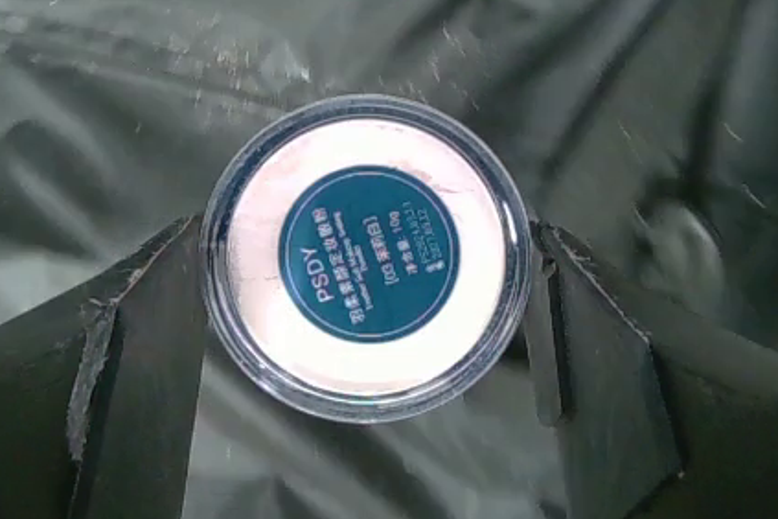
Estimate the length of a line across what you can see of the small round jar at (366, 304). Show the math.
Actual span ≈ 6.0 cm
Edges: (366, 96), (366, 422)
Apparent span = 422 − 96 = 326 px
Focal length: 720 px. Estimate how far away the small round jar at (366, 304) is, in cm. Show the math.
Distance from the camera = focal length × actual span ÷ apparent span = 720 × 6.0 ÷ 326 = 13.3 cm
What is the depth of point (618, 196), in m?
0.203
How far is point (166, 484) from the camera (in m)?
0.108
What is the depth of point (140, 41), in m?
0.245
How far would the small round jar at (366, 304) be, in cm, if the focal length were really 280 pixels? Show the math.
Distance from the camera = focal length × actual span ÷ apparent span = 280 × 6.0 ÷ 326 = 5.2 cm
